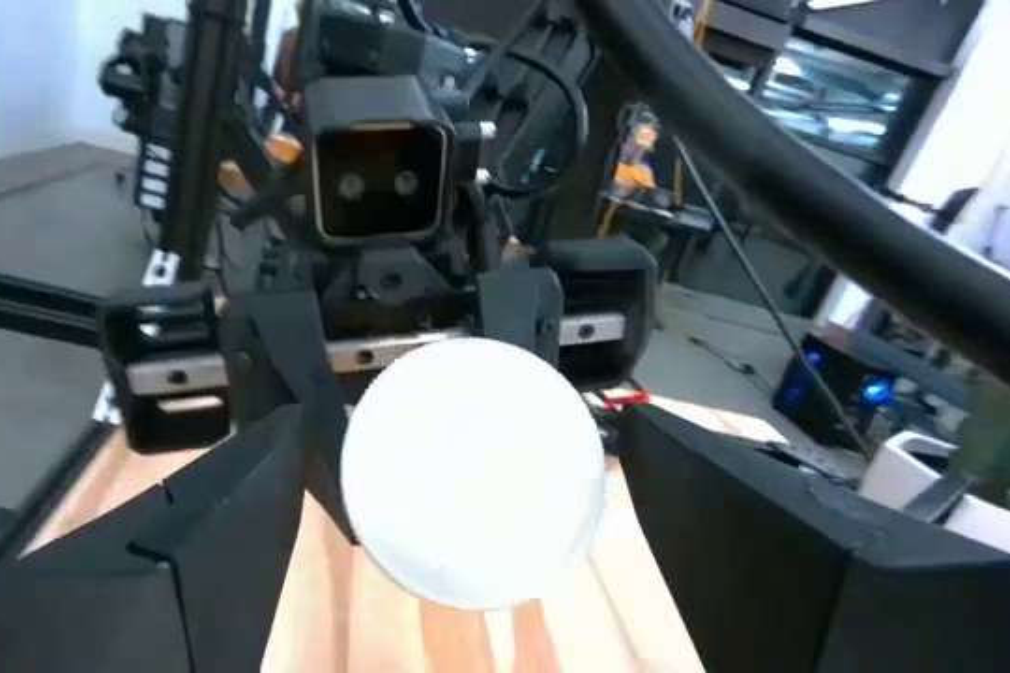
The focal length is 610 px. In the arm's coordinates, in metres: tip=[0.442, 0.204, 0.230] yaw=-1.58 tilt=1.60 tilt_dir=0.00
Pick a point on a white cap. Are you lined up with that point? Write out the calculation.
White cap: pixel (470, 466)
Going straight down, the gripper lands at: (477, 435)
Error right in the image ≈ -0.002 m
Error up in the image ≈ -0.012 m
Image right, in the arm's axes = (cos(yaw), sin(yaw)) = (cos(-1.58), sin(-1.58)) = (-0.009, -1.000)
Image up, in the arm's axes = (-sin(yaw), cos(yaw)) = (1.000, -0.009)
Move = error right × image right + error up × image up = -0.002 × (-0.009, -1.000) + (-0.012) × (1.000, -0.009) = (-0.012, 0.002) m
New position = tip + move = (0.442, 0.204) + (-0.012, 0.002) = (0.430, 0.206) m
Distance to move = √((-0.012)² + 0.002²) = 0.012 m
Lined up (within 0.02 m)? 0.012 < 0.02, so yes
